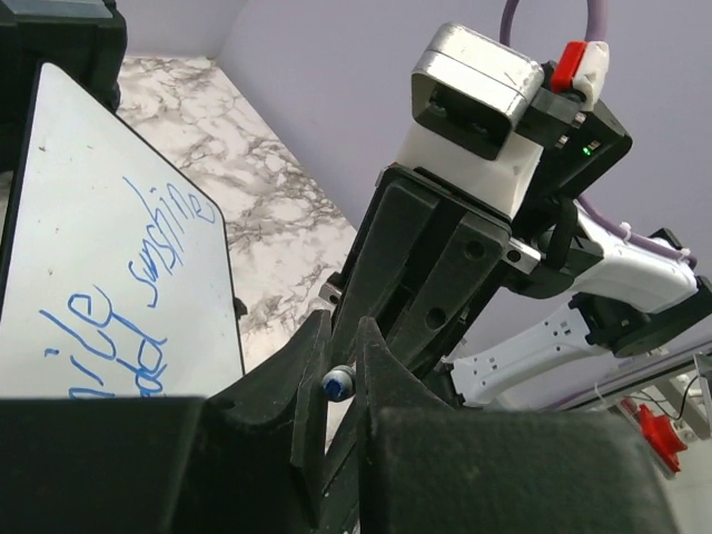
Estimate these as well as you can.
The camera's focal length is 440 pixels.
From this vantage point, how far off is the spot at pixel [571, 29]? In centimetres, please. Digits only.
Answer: 66.3
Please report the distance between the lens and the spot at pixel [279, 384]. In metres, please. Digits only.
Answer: 0.087
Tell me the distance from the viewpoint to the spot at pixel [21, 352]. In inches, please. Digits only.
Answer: 11.3
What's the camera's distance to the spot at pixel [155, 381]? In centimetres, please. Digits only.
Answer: 39.3
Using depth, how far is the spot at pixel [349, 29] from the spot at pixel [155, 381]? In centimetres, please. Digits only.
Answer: 71.5
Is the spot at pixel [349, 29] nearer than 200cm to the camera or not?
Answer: Yep.
